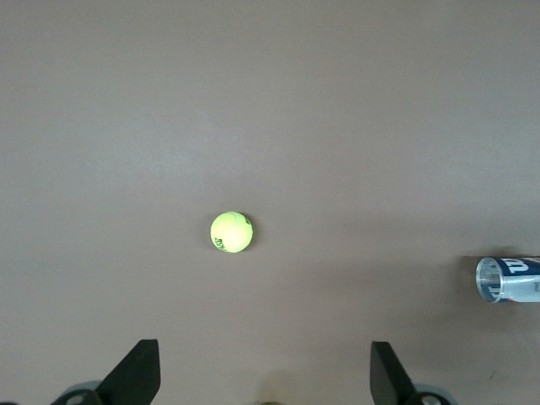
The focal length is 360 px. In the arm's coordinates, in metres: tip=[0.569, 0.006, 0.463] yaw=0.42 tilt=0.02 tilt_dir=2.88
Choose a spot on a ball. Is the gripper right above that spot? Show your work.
Ball: pixel (232, 232)
Going straight down, the gripper lands at: (285, 240)
Error right in the picture ~ -0.083 m
Error up in the picture ~ 0.022 m
Picture right, in the arm's axes = (cos(yaw), sin(yaw)) = (cos(0.42), sin(0.42)) = (0.913, 0.408)
Picture up, in the arm's axes = (-sin(yaw), cos(yaw)) = (-0.408, 0.913)
Move = error right * picture right + error up * picture up = -0.083 * (0.913, 0.408) + 0.022 * (-0.408, 0.913) = (-0.085, -0.014) m
Goal = tip + move = (0.569, 0.006) + (-0.085, -0.014) = (0.484, -0.008) m
Distance to move = sqrt((-0.085)**2 + (-0.014)**2) = 0.086 m
Lined up (within 0.02 m)? 0.086 >= 0.02, so no
